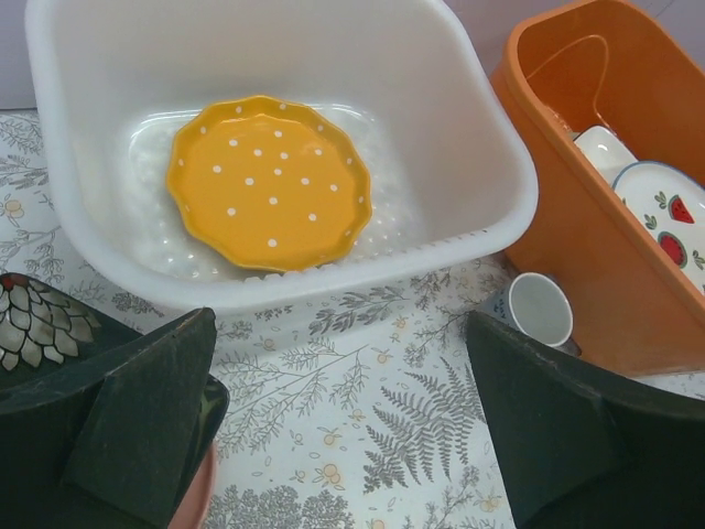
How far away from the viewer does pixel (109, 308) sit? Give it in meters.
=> 0.349
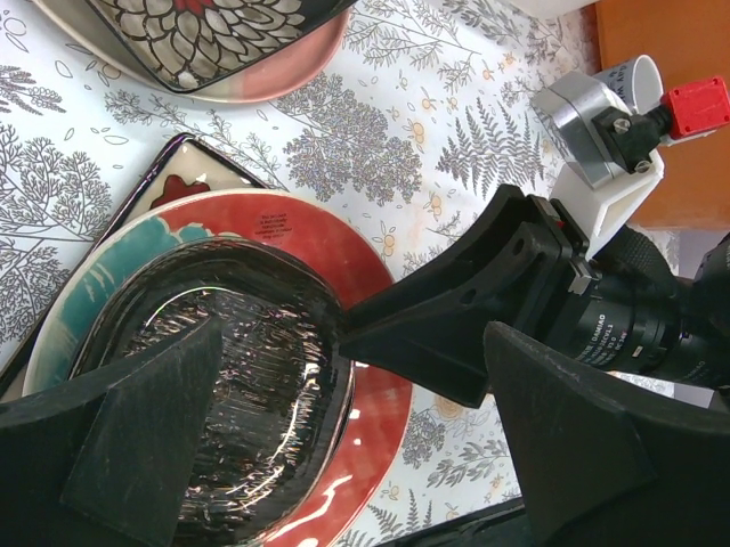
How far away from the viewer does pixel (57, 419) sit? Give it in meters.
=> 0.070
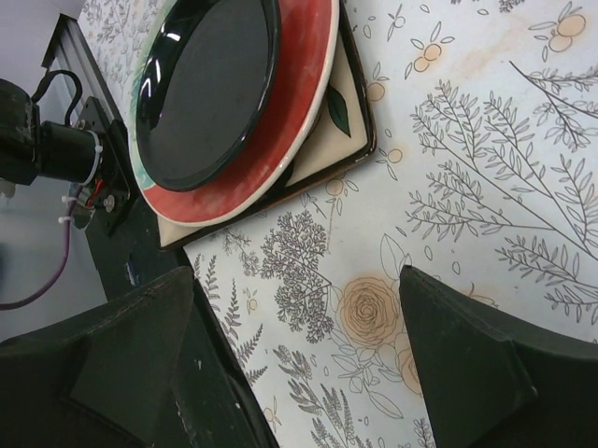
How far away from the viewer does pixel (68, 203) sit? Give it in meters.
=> 0.490
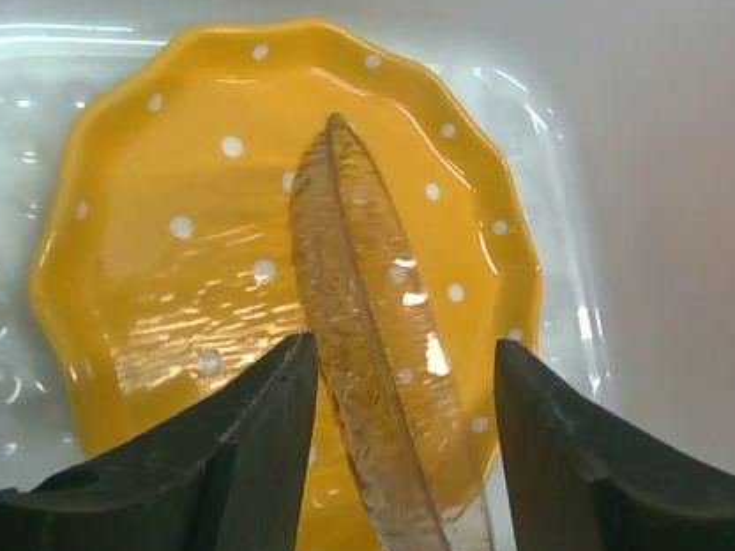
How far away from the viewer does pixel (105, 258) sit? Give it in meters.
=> 0.222
